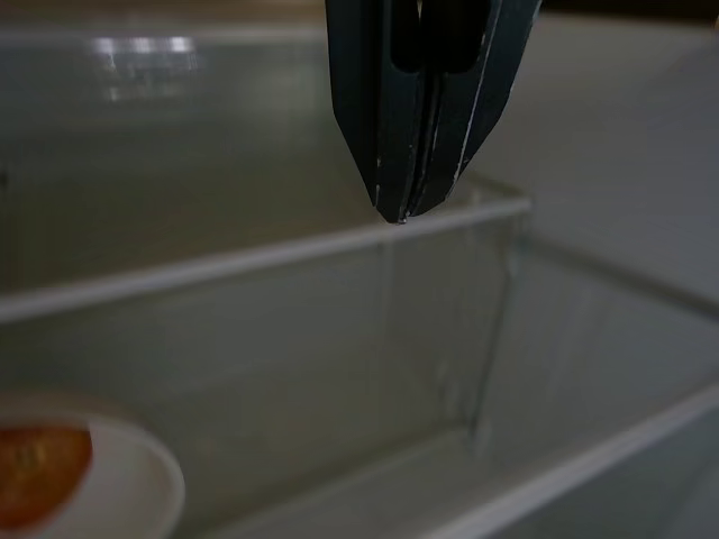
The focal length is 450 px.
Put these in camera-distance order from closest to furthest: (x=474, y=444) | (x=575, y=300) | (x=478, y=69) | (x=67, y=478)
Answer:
(x=478, y=69) → (x=67, y=478) → (x=575, y=300) → (x=474, y=444)

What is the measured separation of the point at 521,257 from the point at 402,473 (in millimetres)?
244

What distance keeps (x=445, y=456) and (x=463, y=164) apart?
0.450 metres

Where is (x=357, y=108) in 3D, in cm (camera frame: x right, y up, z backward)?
(0.0, 2.8, -7.4)

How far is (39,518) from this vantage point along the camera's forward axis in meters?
0.265

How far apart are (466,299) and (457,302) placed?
0.66 inches

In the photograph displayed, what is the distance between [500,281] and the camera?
16.48 inches

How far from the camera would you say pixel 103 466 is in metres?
0.277

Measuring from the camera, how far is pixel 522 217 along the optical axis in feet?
1.242

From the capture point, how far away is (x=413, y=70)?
0.069 m

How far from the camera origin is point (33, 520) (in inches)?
10.36

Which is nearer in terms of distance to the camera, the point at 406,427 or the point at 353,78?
the point at 353,78

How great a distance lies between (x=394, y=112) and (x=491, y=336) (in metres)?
0.401

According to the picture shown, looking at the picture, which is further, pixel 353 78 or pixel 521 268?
pixel 521 268

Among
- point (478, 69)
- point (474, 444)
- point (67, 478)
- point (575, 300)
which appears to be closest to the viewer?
point (478, 69)

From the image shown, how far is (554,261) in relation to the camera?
361 mm

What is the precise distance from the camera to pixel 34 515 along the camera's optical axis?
0.856ft

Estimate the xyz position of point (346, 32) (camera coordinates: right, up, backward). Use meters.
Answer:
(-0.002, 0.036, -0.065)

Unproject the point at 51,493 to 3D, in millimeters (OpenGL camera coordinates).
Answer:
(-179, -125, -255)

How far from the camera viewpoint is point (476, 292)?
0.450 metres

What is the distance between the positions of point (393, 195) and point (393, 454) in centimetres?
42.8

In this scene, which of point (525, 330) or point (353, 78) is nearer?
point (353, 78)
